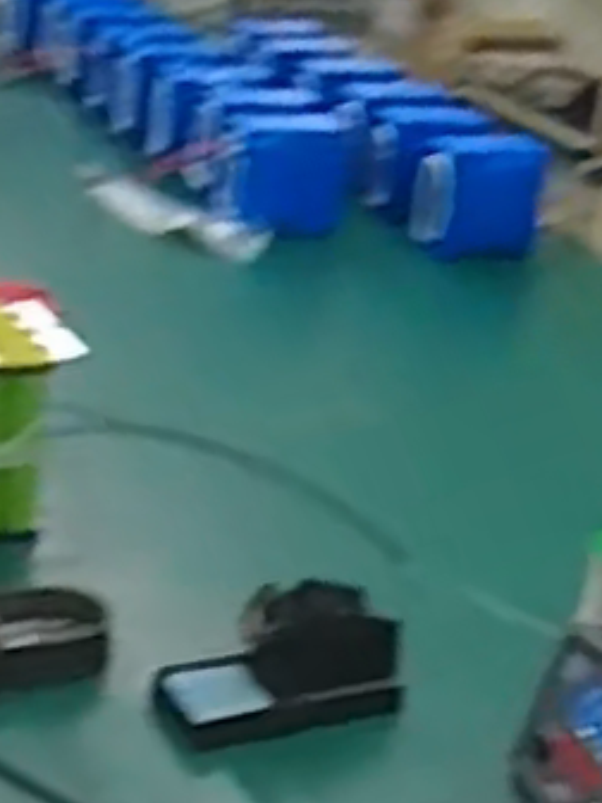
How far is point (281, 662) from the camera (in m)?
0.990
